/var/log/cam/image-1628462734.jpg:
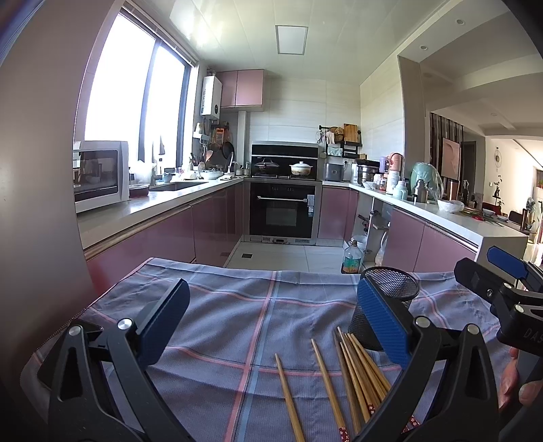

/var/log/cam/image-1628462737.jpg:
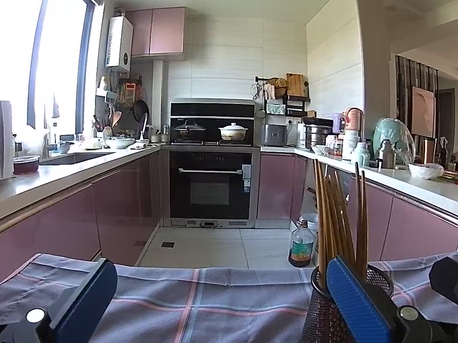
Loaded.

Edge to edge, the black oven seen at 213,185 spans seven hundred sixty-seven millimetres.
